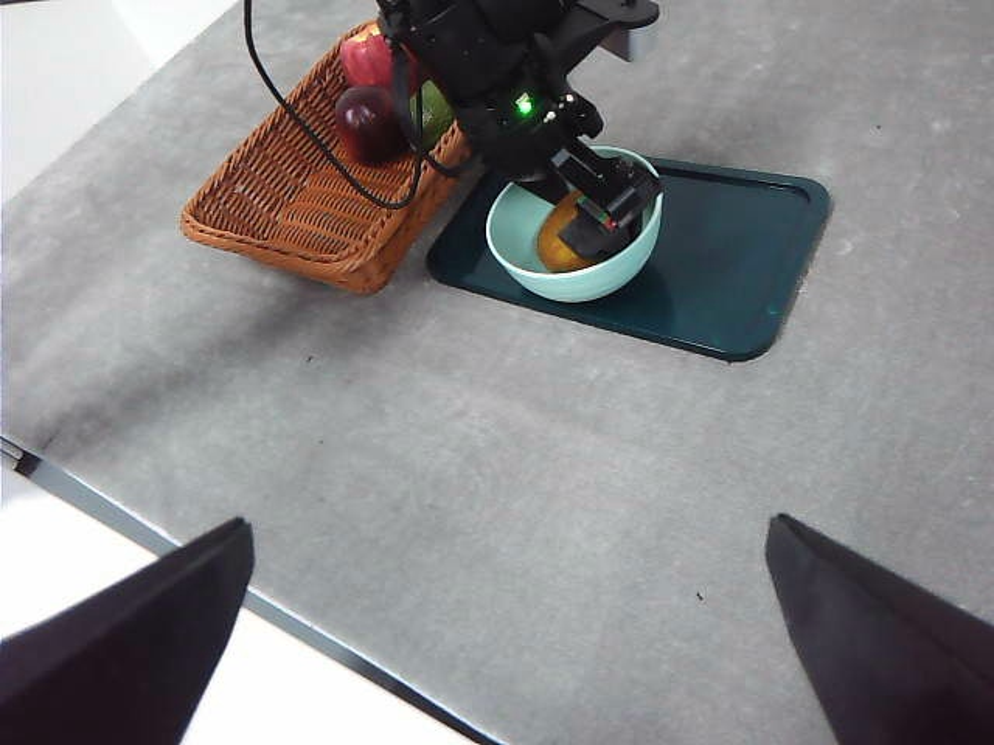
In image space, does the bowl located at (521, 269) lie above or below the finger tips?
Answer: above
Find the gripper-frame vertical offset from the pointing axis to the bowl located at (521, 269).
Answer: down by 0.036m
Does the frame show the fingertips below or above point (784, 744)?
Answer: above
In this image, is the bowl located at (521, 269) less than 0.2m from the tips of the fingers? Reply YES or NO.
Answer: NO
